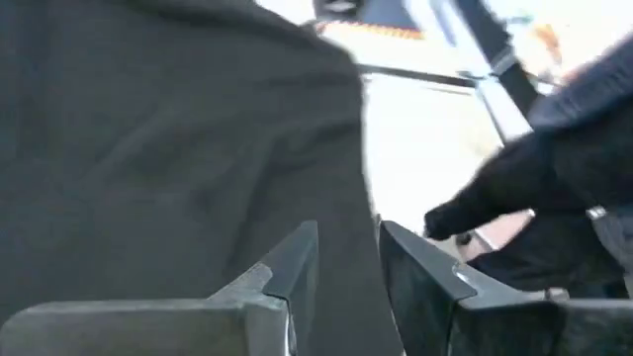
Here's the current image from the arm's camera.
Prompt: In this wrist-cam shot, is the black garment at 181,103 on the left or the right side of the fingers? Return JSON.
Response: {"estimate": "left"}

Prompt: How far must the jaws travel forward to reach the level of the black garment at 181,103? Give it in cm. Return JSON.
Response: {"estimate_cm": 23.2}

